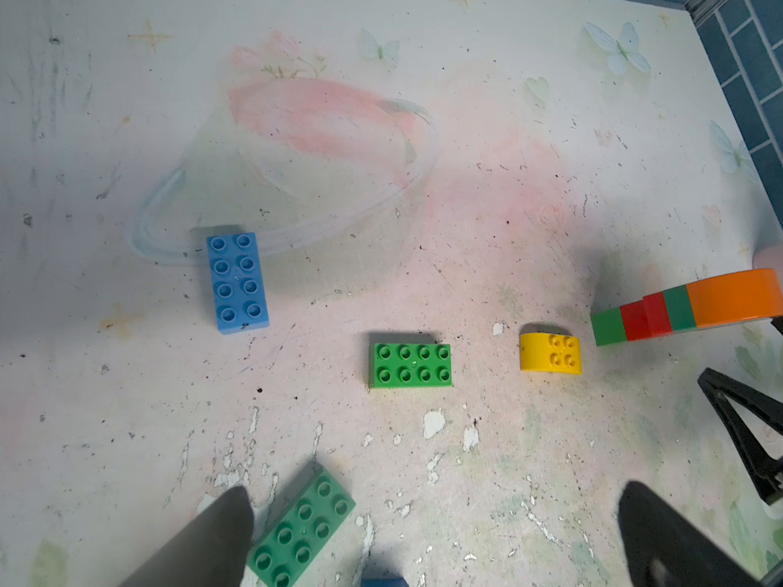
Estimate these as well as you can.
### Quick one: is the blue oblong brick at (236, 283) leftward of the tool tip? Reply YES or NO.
YES

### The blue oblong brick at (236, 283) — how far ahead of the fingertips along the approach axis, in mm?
169 mm

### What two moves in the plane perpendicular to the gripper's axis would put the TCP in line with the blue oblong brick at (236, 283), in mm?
left: 138 mm / down: 34 mm

